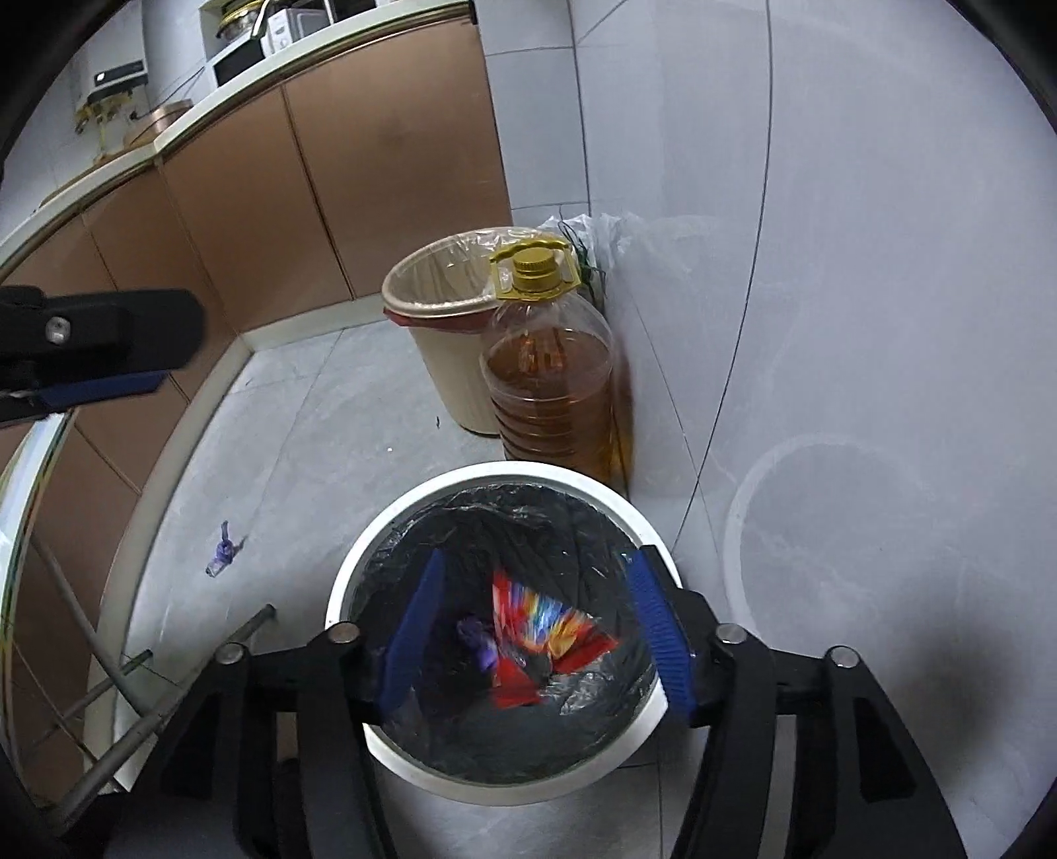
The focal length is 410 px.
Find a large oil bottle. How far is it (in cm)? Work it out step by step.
Position in the image: (548, 344)
Edge pixels: (481, 361), (612, 359)
Size in the image = √((612 − 481)² + (361 − 359)²) = 131 px
Physical size ≈ 15.0 cm
Depth = focal length × physical size / size in the image = 410 × 15.0 / 131 = 46.9 cm
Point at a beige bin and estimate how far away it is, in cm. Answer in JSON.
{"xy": [438, 293], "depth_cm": 63.3}
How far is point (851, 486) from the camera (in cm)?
9.0
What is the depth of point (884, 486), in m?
0.075
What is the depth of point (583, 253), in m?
0.602
